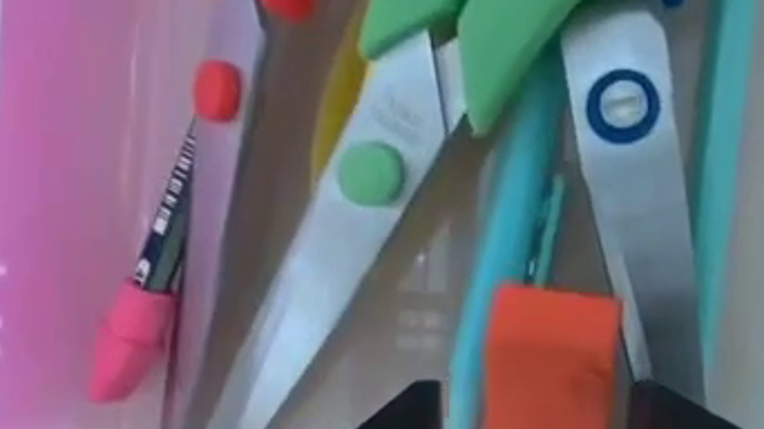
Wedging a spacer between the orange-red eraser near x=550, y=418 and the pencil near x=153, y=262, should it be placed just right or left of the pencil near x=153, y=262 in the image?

right

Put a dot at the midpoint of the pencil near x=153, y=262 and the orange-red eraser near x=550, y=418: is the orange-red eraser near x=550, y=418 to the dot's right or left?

right

